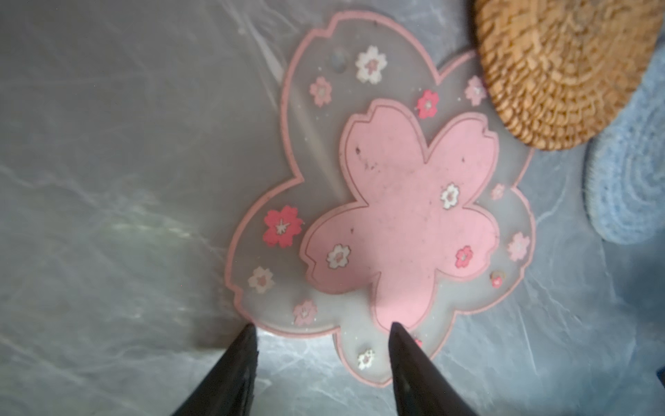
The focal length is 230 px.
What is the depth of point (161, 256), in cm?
8.1
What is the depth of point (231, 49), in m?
0.07
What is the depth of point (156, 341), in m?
0.09
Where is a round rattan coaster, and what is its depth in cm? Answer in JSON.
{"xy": [566, 52], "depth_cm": 10.3}
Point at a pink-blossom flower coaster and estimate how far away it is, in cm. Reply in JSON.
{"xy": [379, 239], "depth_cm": 10.3}
